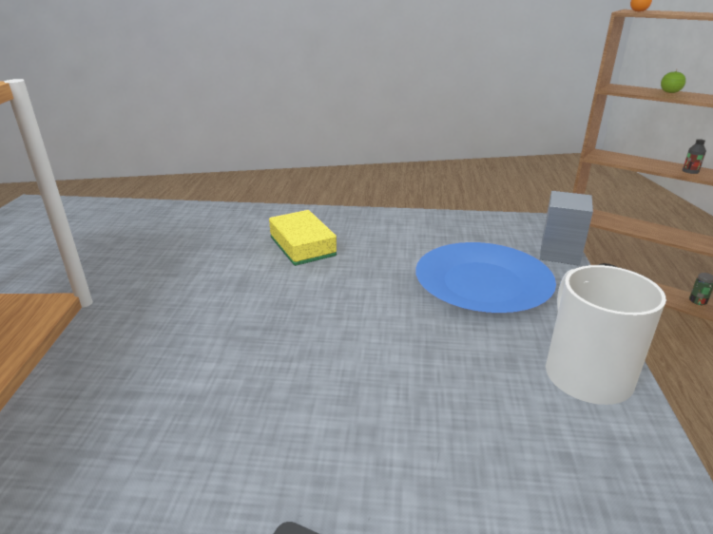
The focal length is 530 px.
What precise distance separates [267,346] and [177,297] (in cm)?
16.5

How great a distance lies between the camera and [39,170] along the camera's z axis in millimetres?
573

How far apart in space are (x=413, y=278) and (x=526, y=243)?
0.208 m

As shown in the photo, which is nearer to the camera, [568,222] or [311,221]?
[568,222]

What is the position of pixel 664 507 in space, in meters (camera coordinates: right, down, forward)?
(0.242, 0.190, 0.416)

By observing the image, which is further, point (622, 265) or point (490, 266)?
point (622, 265)

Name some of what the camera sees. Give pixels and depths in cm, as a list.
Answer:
- sponge (302,238): 75.2 cm
- mug (603,337): 47.9 cm
- plate (486,277): 71.3 cm
- block (566,227): 72.8 cm

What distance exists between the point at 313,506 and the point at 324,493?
15 mm

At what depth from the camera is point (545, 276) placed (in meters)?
0.695

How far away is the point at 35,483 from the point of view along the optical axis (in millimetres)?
437

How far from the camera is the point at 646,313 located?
0.463 metres

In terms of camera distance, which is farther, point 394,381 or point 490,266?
point 490,266

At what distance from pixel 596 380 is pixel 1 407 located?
0.573 m

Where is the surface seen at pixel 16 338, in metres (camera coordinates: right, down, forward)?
(-0.377, 0.080, 0.583)

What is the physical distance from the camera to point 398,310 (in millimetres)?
655

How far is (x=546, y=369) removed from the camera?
0.558 metres

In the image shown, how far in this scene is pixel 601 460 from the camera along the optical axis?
1.497 feet

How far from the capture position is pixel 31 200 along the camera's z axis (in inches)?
38.06
